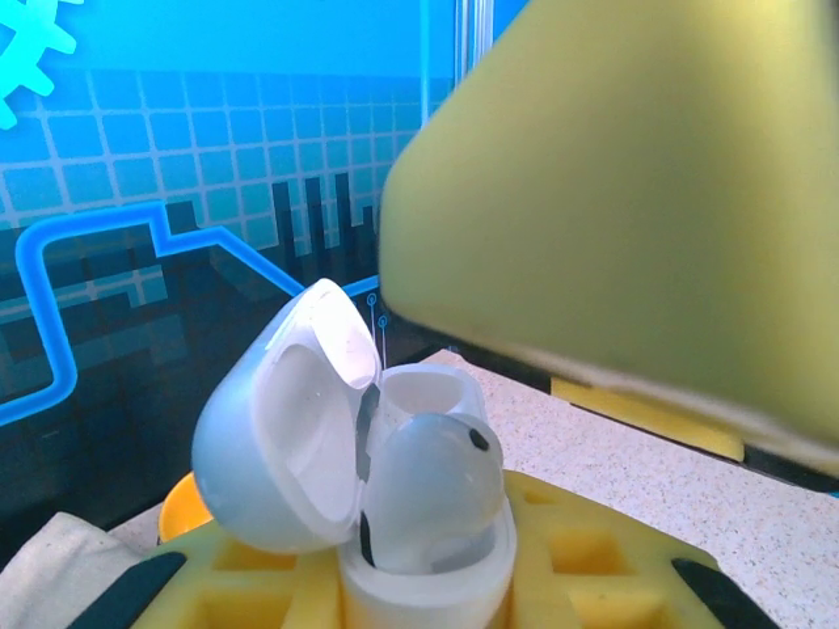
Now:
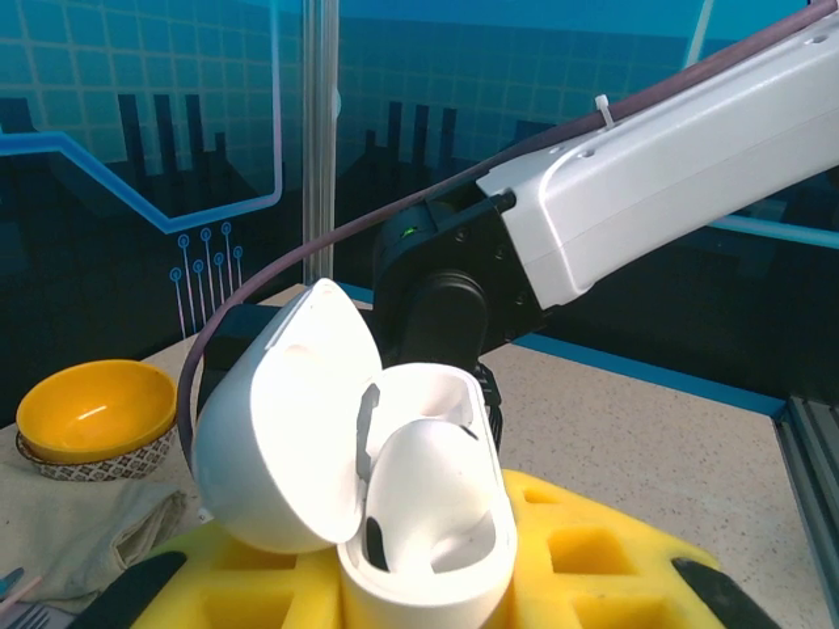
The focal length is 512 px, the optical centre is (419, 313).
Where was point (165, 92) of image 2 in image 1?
[316, 175]
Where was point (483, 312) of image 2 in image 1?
moved
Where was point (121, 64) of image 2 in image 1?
[275, 156]
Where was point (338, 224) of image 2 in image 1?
hidden
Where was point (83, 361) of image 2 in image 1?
hidden
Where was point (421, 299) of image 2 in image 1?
moved
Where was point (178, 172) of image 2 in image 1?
[326, 249]
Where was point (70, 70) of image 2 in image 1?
[230, 168]
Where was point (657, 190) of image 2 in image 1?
out of view
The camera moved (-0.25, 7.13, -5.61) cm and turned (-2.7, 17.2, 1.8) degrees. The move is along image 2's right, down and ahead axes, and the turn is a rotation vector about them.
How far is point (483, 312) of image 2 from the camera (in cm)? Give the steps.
In image 1: it moved, so can't triangulate
Estimated depth ≈ 19.5 cm
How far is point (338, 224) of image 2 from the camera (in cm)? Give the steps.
In image 1: hidden, so can't triangulate
Estimated depth ≈ 86.6 cm
